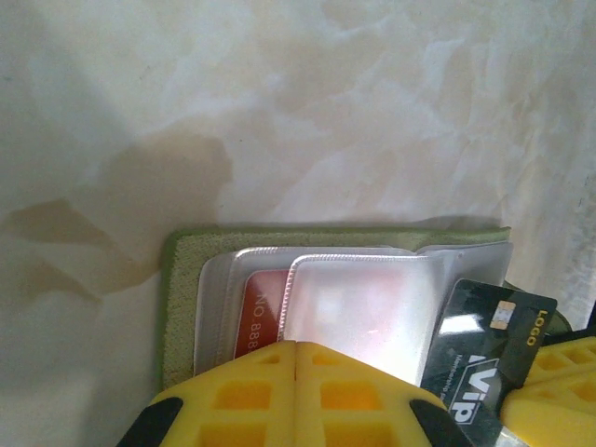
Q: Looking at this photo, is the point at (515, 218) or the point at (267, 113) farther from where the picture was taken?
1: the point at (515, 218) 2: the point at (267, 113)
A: 1
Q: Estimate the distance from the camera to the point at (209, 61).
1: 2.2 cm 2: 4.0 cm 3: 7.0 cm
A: 3
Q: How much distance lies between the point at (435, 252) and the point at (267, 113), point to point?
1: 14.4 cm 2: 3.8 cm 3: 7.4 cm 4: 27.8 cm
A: 3
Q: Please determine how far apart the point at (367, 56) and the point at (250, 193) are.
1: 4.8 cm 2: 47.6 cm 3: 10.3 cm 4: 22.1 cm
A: 1
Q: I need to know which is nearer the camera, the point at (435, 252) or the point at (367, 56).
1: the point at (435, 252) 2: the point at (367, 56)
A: 2
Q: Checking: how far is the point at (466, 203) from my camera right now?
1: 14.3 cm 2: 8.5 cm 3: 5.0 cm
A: 1
